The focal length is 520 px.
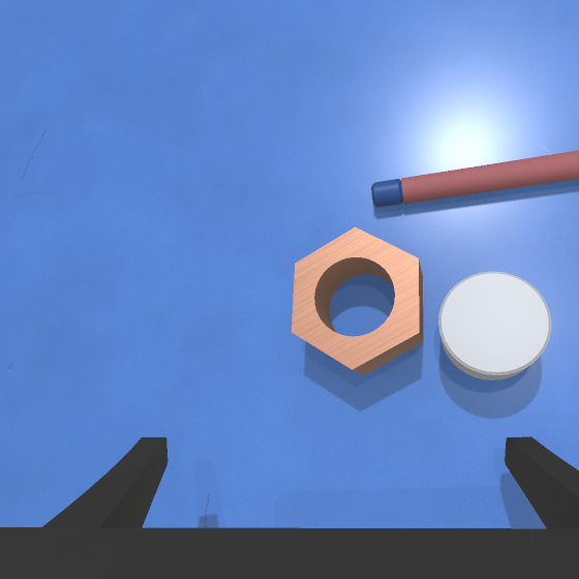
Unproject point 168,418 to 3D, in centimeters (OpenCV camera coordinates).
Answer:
(-4.4, 4.7, 18.9)

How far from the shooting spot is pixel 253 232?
19.6 centimetres

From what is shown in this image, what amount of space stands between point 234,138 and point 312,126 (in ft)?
0.11

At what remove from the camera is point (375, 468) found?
0.16m

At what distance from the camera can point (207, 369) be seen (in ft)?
0.62

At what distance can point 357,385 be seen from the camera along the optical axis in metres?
0.17

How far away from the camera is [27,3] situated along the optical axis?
26.7 cm

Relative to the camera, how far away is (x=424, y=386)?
165 mm

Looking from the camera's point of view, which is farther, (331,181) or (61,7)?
(61,7)

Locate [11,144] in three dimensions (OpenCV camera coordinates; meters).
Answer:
(-0.132, -0.069, 0.246)

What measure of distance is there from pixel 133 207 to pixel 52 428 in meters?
0.09

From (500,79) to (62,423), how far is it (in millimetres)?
206

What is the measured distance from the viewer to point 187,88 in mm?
222

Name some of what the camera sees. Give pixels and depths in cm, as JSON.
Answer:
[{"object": "pen", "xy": [478, 179], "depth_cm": 16.6}, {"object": "nut", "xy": [345, 266], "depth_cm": 16.8}, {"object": "cylinder", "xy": [494, 325], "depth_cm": 14.3}]

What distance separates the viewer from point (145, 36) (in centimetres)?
23.6

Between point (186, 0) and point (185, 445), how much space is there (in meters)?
0.19

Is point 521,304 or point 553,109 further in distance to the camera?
point 553,109

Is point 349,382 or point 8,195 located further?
point 8,195
